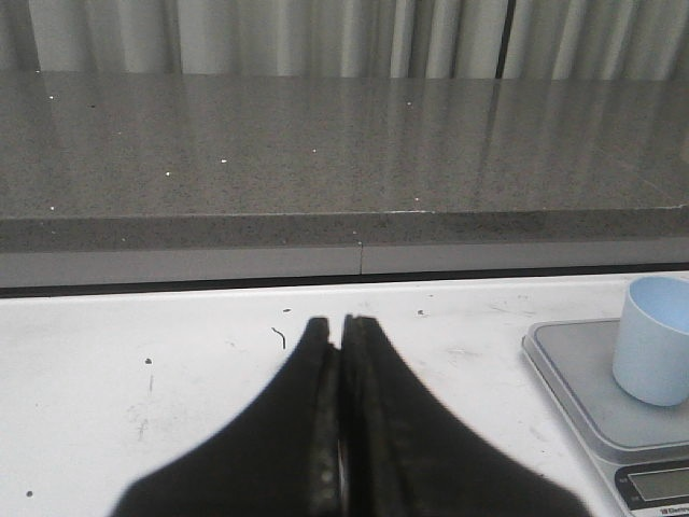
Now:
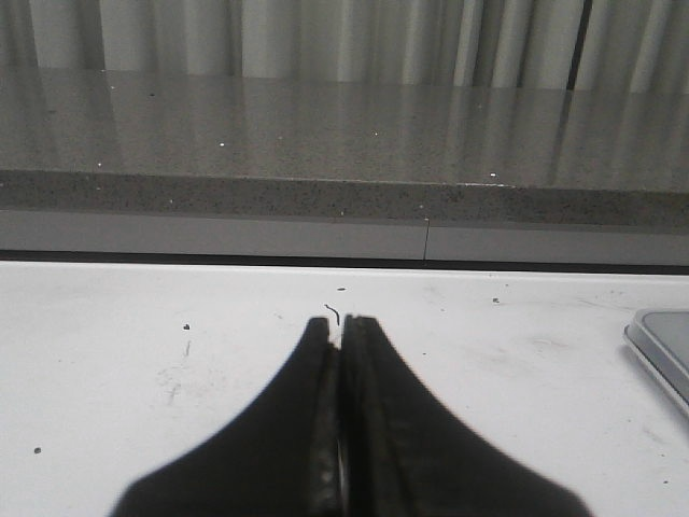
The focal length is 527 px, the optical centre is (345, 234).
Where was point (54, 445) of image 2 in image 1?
[44, 488]
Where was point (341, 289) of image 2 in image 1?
[287, 310]
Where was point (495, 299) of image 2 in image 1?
[420, 311]
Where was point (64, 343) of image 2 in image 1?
[37, 386]
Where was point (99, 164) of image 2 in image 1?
[52, 207]
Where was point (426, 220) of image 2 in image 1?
[360, 243]
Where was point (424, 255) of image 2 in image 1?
[360, 270]
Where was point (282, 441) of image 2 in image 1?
on the gripper
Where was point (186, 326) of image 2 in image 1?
[148, 361]
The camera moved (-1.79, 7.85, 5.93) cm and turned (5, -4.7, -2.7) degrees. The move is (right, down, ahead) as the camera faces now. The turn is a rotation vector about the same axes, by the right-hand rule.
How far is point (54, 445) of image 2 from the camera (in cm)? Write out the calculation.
Match in image 1: (44, 488)
Lens distortion: small
With the camera's turn undone = (44, 488) rotated by (-5, 4.7, 2.7) degrees = (74, 521)
Disparity in y = 521 - 445 = 76 px
Pixels from centre = 521 - 234 = 287 px
Depth = (focal length * move down - pixels from centre * move ahead) / disparity = (527 * 7.85 - 287 * 5.93) / 76 = (4136.95 - 1701.91) / 76 = 2435.04 / 76 = 32.0 cm
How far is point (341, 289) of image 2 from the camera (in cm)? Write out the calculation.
Match in image 1: (287, 310)
Lens distortion: small
With the camera's turn undone = (287, 310) rotated by (-5, 4.7, 2.7) degrees = (325, 355)
Disparity in y = 355 - 289 = 66 px
Pixels from centre = 355 - 234 = 121 px
Depth = (focal length * move down - pixels from centre * move ahead) / disparity = (527 * 7.85 - 121 * 5.93) / 66 = (4136.95 - 717.53) / 66 = 3419.42 / 66 = 51.8 cm
